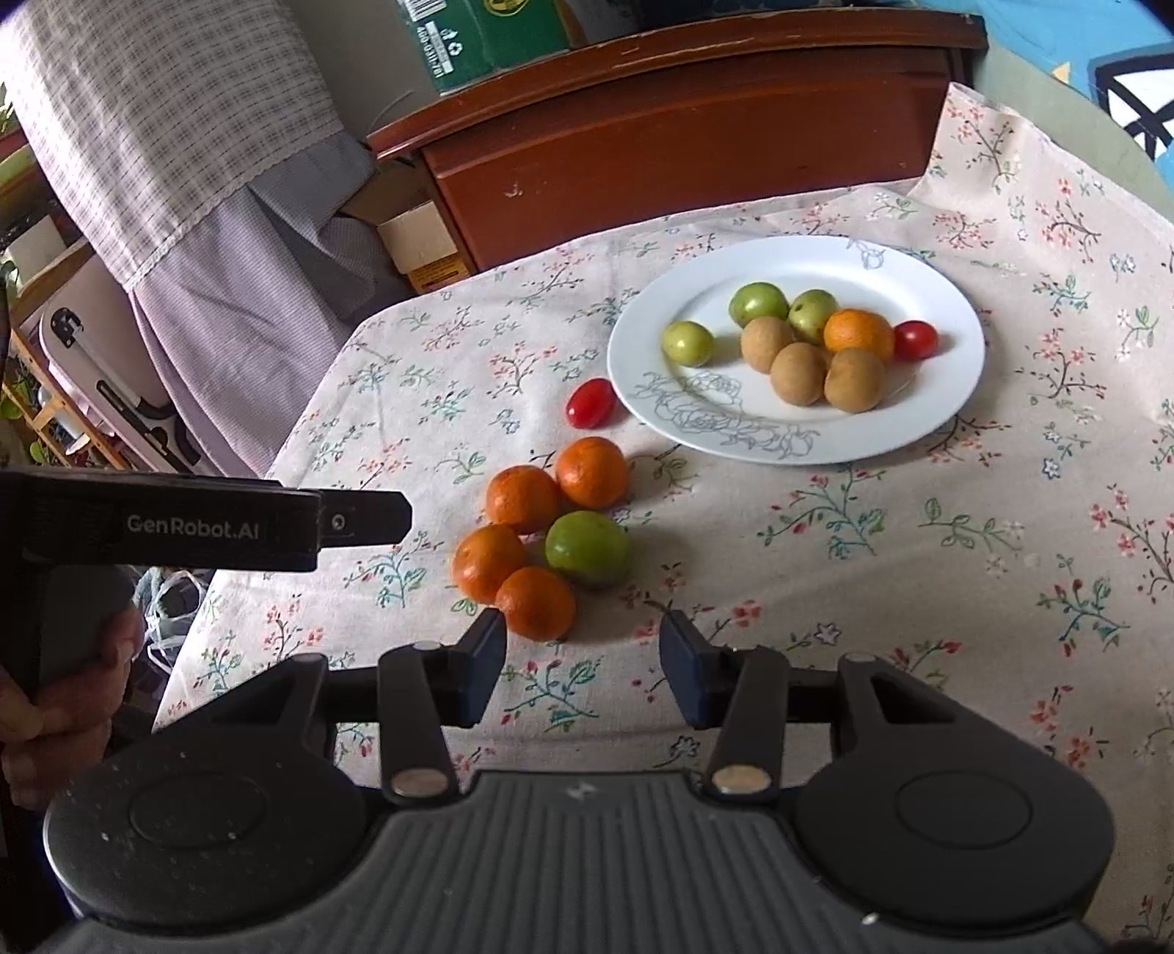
Question: Sweeping your eyes across from the right edge, would the floral cloth at (x=1000, y=558) be seen after or before the midpoint? Format: JSON
Answer: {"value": "before"}

Question: Treating the image as a 2D array with row 0 at the bottom, is the red cherry tomato at (x=593, y=402) in a higher-numbered row than the orange fruit at (x=536, y=601)? Format: JSON
Answer: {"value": "yes"}

Question: Turning the camera which way, left or right, would fail to move the floral cloth at (x=1000, y=558) toward the centre of the frame? Format: JSON
Answer: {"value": "left"}

